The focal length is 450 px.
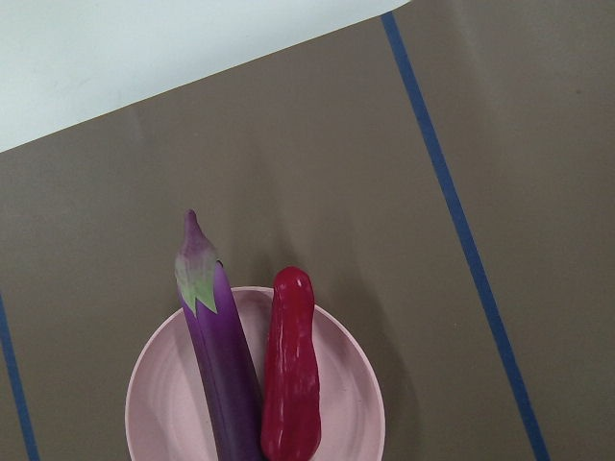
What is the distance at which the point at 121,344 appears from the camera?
38.5 centimetres

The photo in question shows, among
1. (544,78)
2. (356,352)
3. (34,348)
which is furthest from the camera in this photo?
(34,348)

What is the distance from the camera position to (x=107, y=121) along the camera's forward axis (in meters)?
0.398

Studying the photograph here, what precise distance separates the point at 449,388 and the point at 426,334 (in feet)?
0.146

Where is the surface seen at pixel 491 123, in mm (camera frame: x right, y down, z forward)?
(147, -87, 356)

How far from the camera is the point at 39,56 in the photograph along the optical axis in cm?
52.0

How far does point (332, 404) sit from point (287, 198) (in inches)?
6.72

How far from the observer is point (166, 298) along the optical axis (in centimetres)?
38.2

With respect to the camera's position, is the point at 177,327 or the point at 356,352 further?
the point at 177,327

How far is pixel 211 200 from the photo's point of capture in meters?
0.382

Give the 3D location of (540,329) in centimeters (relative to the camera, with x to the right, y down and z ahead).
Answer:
(18.0, 7.5, 34.3)

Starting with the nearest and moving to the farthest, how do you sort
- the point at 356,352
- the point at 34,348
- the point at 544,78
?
the point at 356,352
the point at 544,78
the point at 34,348

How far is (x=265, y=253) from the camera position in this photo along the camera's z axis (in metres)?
0.374

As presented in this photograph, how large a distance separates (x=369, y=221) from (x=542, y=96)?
168 millimetres

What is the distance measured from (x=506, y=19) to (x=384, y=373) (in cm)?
30.1

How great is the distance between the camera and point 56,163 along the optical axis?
1.319ft

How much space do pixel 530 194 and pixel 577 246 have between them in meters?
0.052

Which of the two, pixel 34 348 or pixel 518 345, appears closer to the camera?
pixel 518 345

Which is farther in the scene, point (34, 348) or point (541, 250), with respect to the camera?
point (34, 348)

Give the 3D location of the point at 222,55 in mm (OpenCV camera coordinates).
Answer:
(-92, -193, 484)

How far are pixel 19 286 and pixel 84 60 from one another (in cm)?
27.1

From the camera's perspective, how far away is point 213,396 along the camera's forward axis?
0.320 metres

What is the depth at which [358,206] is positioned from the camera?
1.202 feet
